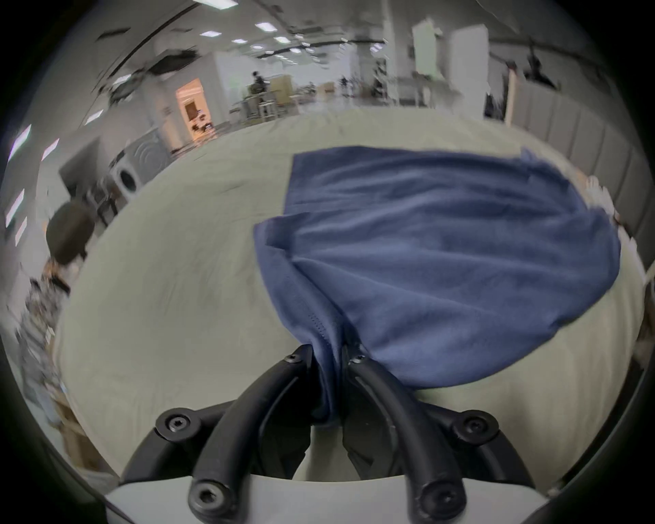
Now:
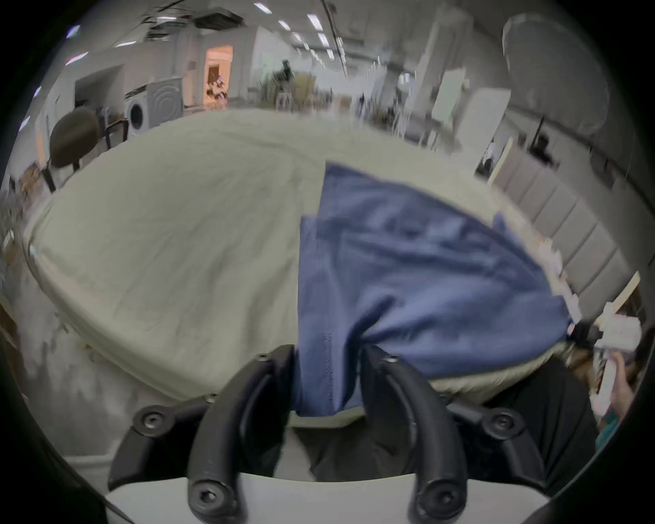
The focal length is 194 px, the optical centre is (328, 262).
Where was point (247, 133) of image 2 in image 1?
[197, 201]
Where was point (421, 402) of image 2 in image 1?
on the gripper
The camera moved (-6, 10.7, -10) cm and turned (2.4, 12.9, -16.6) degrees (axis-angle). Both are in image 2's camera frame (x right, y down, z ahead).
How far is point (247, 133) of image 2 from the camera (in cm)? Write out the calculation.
Same point in image 1: (197, 201)
Lens distortion: too large to triangulate
Depth ~ 30.8 cm
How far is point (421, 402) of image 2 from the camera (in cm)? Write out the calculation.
Same point in image 1: it moves with the camera, so can't triangulate
Depth ~ 5.7 cm
